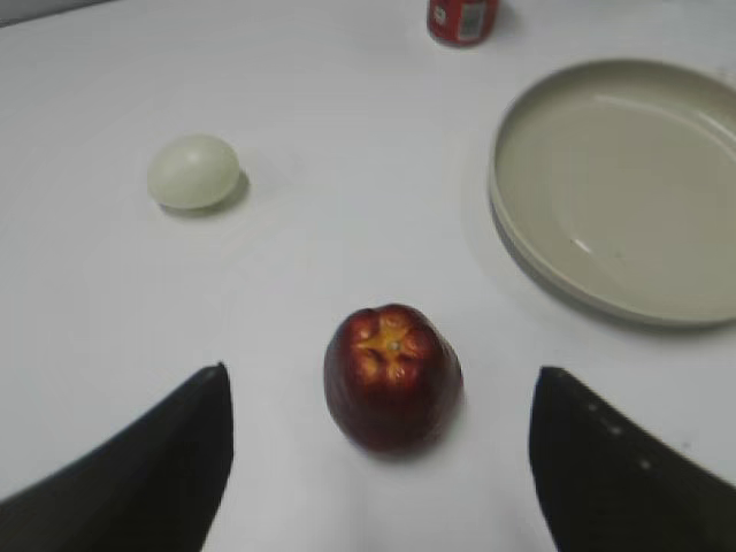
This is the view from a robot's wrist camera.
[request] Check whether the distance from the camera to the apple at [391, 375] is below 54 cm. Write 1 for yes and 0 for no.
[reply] 1
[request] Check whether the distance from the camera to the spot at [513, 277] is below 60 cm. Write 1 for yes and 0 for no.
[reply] 1
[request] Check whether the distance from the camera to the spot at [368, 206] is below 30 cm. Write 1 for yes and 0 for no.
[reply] 0
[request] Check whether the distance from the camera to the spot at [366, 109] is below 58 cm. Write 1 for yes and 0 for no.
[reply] 1
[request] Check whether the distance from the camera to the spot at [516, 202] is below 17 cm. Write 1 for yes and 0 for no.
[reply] 0
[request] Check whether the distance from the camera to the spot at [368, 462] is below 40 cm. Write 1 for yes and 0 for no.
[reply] 1
